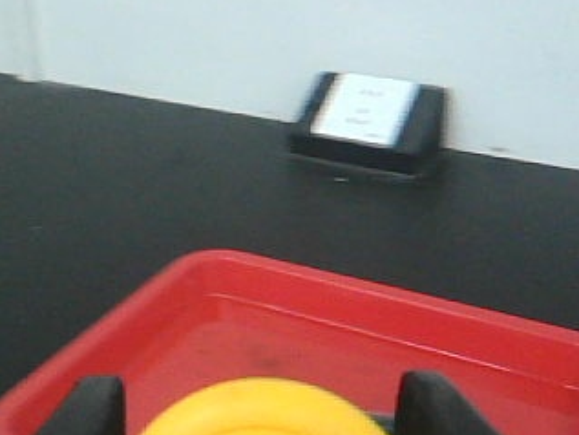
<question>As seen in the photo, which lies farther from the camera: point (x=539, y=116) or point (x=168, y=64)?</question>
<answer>Point (x=168, y=64)</answer>
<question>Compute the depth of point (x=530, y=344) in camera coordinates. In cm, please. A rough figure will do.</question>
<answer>61 cm</answer>
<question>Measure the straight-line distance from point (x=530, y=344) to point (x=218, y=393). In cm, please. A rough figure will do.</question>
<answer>53 cm</answer>
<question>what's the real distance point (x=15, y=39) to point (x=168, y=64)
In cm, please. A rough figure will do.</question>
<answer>25 cm</answer>
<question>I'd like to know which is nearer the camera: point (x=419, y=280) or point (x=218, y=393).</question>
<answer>Point (x=218, y=393)</answer>
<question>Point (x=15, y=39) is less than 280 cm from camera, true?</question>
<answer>Yes</answer>
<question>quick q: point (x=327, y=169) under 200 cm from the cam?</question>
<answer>Yes</answer>
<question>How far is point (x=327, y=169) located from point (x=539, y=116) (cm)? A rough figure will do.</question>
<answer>22 cm</answer>
